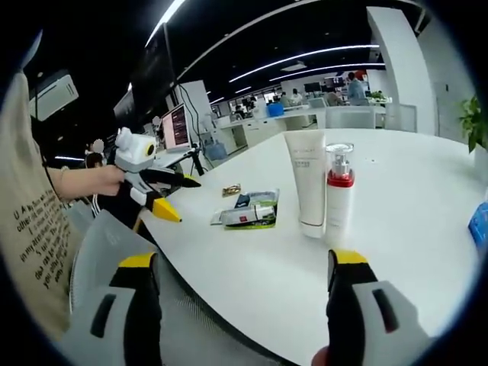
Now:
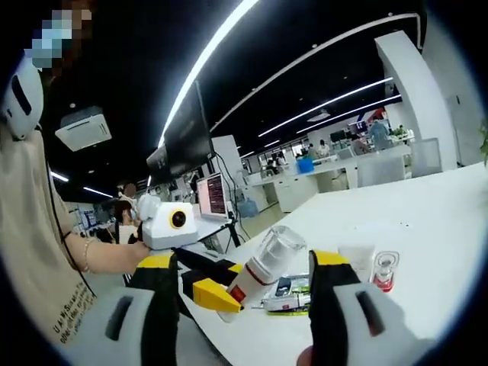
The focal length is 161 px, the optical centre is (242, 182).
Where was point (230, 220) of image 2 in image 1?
[193, 149]
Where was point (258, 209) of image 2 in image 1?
[226, 151]
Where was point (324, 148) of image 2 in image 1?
[296, 97]
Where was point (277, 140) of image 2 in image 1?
[248, 87]
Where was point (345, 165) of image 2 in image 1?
[315, 112]
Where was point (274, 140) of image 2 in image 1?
[246, 87]
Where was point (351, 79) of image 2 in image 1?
[333, 36]
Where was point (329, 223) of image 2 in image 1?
hidden
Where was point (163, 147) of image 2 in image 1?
[130, 92]
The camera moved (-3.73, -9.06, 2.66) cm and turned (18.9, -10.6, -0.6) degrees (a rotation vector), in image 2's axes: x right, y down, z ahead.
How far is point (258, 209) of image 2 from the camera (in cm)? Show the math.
Match in image 1: (226, 151)
Lens distortion: small
Corrected for the turn = (226, 151) rotated by (-18.9, 10.6, 0.6) degrees = (256, 205)
Parallax in y = 205 - 209 = -4 px, too small to triangulate
Estimated depth ~ 380.6 cm
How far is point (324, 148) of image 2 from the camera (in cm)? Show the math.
Match in image 1: (296, 97)
Lens distortion: too large to triangulate
Estimated depth ~ 467.3 cm
